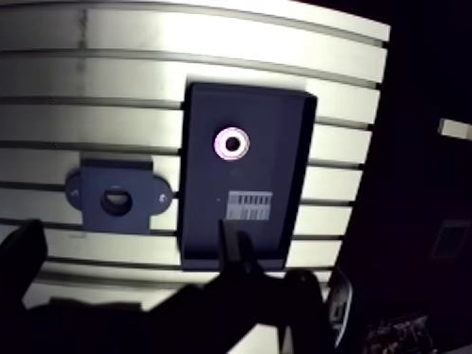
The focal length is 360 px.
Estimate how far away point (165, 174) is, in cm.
39.1
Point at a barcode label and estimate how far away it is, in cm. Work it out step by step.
Location: (249, 203)
Edges: (227, 205), (270, 206)
Size in pixels = √((270 − 227)² + (206 − 205)²) = 43 px
Actual size ≈ 4.9 cm
Distance from the camera = focal length × actual size ÷ size in pixels = 360 × 4.9 ÷ 43 = 41.0 cm
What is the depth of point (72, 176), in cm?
37.6
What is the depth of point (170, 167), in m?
0.388
